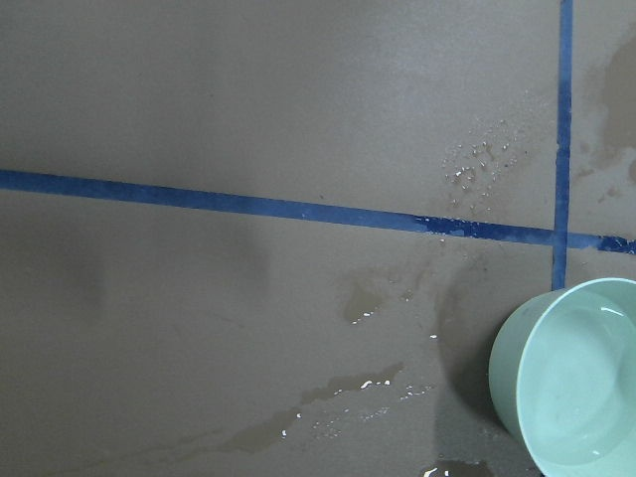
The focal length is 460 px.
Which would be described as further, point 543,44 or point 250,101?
point 543,44

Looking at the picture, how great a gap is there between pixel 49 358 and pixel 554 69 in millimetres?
342

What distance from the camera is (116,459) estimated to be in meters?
0.23

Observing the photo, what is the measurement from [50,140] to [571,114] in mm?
311

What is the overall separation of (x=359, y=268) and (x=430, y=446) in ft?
0.37

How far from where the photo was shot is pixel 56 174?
0.773 ft

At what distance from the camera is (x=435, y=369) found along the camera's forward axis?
0.27m

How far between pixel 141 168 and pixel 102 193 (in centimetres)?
2.3

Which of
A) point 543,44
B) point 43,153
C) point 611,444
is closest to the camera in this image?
point 43,153

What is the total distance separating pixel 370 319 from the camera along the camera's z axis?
0.875ft

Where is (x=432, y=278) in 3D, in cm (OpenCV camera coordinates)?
(6.8, 2.2, 27.6)

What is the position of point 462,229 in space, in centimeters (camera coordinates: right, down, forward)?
(8.8, -0.7, 28.1)

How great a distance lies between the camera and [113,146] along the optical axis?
242mm

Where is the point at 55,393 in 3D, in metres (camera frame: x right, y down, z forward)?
(-0.132, 0.076, 0.231)

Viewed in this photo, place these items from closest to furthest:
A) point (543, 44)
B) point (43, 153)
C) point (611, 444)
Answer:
1. point (43, 153)
2. point (611, 444)
3. point (543, 44)

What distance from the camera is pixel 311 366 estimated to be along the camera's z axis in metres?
0.26

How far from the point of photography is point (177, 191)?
24.8cm

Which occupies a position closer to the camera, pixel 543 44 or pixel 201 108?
pixel 201 108

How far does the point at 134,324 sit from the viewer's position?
0.24m

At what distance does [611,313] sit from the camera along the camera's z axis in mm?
285

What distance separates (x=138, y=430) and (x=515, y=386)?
0.642 ft

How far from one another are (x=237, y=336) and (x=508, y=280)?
0.17m

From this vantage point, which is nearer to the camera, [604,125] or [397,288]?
[397,288]
